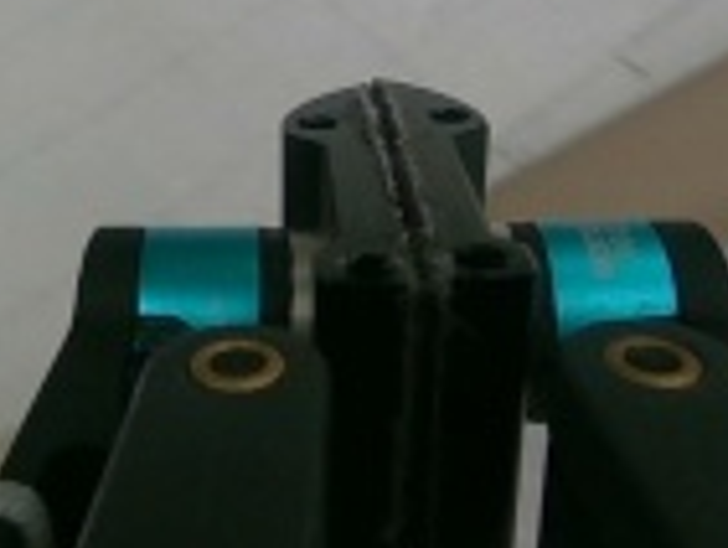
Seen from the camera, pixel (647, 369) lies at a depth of 2.8 inches.
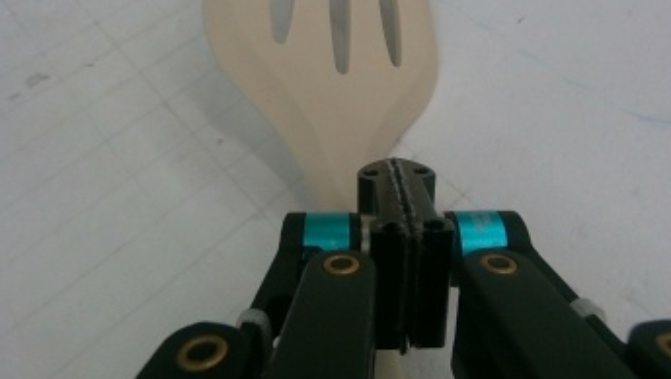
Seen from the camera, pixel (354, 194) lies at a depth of 4.1 inches.
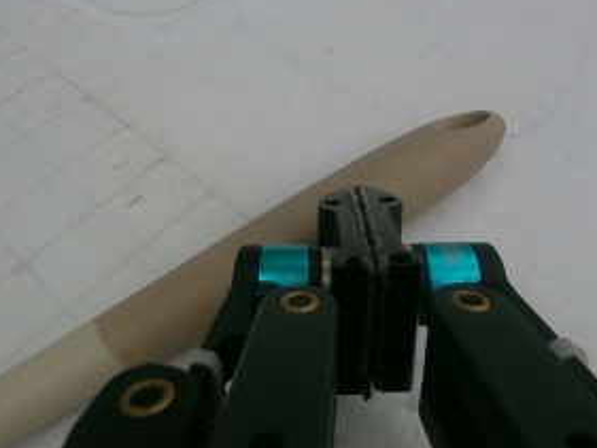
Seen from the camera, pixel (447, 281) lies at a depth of 2.9 inches.
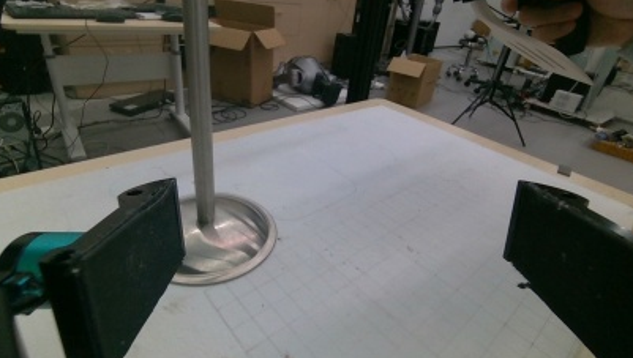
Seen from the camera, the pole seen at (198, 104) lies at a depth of 11.6 inches.
